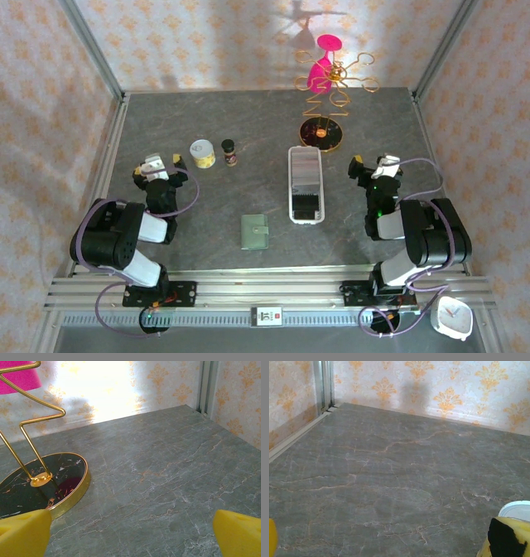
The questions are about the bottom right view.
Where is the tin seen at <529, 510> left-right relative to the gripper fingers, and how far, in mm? right by 124 mm
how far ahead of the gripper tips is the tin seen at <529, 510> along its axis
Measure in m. 0.072 m
